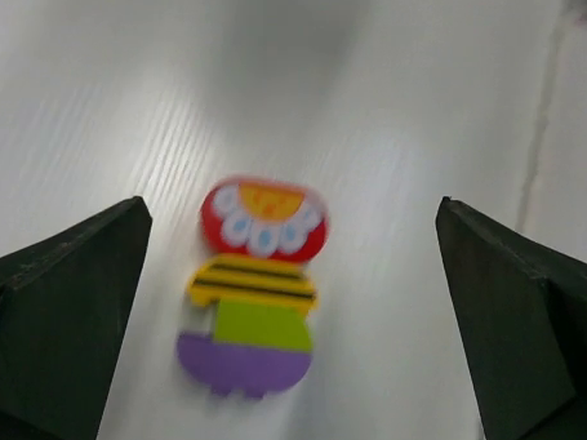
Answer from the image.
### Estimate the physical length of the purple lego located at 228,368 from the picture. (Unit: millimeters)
about 55mm

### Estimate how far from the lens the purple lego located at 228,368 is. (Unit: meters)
about 0.222m

